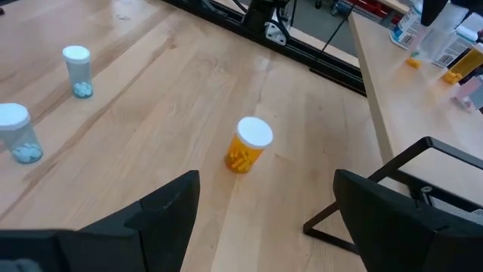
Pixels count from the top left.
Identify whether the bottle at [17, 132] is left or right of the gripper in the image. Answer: That's left.
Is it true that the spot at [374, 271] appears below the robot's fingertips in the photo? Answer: Yes.
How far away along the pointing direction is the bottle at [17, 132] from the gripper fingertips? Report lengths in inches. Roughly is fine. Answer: 4 in in the pointing direction.
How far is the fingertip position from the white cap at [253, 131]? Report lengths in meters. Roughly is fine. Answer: 0.18 m.
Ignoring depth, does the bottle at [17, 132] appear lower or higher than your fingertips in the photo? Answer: In the photo, the bottle at [17, 132] appears higher than the fingertips.
